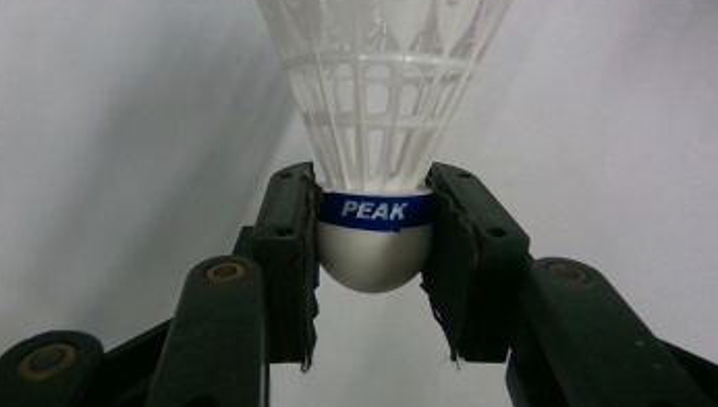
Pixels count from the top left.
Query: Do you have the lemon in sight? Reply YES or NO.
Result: NO
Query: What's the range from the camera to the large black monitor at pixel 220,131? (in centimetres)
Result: no large black monitor in view
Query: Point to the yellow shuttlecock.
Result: no yellow shuttlecock in this image
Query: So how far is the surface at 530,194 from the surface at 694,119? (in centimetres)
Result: 8.4
